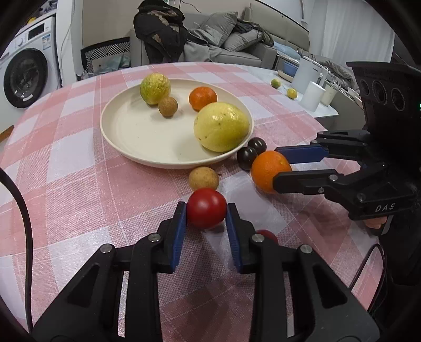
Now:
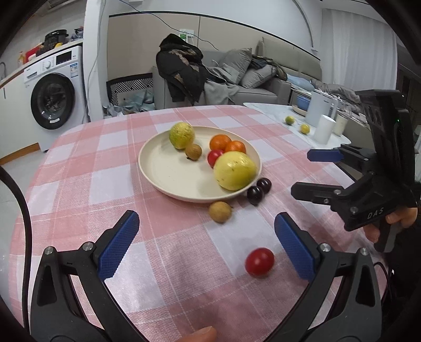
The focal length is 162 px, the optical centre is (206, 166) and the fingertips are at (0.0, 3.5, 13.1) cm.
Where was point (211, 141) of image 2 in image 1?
[191, 94]
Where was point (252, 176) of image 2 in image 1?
[244, 134]
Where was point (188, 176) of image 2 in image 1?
[161, 135]
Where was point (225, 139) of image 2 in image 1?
[208, 92]
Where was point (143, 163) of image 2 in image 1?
[107, 124]
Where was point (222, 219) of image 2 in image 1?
[207, 191]
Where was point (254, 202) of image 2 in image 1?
[246, 167]
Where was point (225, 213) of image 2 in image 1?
[210, 182]
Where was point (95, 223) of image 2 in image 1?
[52, 206]
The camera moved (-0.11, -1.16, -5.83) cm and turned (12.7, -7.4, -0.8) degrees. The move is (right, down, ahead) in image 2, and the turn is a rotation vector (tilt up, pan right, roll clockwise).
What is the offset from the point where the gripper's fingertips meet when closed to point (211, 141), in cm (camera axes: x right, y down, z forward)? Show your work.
In image 1: (191, 94)
Lens distortion: small
Corrected for the turn = (191, 94) rotated by (-12.7, 7.4, 0.8) degrees = (213, 134)
Shift in y = 134 - 141 = -7 px, too small to triangulate
Depth by eye ~ 33.1 cm
Right of the camera ~ 1.2 cm
Down from the camera ~ -5.1 cm
Offset = (right, down, depth) - fingertips = (1.2, -5.1, 33.1) - (0.0, 3.5, 13.1) = (1.2, -8.6, 20.0) cm
Between the fingers? no
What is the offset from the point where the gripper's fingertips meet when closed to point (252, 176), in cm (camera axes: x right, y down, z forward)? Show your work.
In image 1: (244, 134)
Lens distortion: small
Corrected for the turn = (244, 134) rotated by (-12.7, 7.4, 0.8) degrees = (266, 171)
Shift in x = 266 - 252 = 14 px
Pixels from centre = 266 - 206 = 60 px
Depth = (focal length * move right - pixels from centre * move ahead) / shift = (162 * (-0.11) - 60 * (-5.83)) / 14 = (-17.82 - (-349.8)) / 14 = 331.98 / 14 = 23.7 cm
Right of the camera ~ 7.0 cm
Down from the camera ~ 1.6 cm
Offset = (right, down, depth) - fingertips = (7.0, 1.6, 23.7) - (0.0, 3.5, 13.1) = (7.0, -1.9, 10.6) cm
Between the fingers? no
